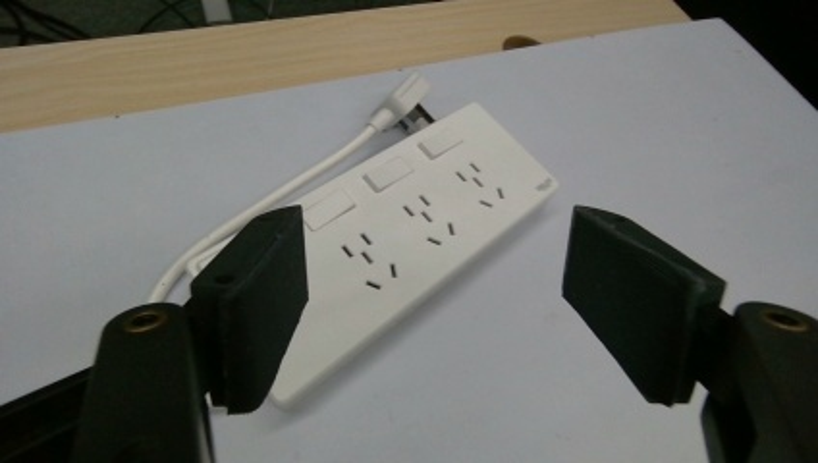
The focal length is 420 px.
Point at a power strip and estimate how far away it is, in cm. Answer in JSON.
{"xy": [413, 211], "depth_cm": 24.3}
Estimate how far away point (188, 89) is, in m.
0.308
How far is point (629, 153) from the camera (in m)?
0.332
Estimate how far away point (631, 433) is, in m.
0.230
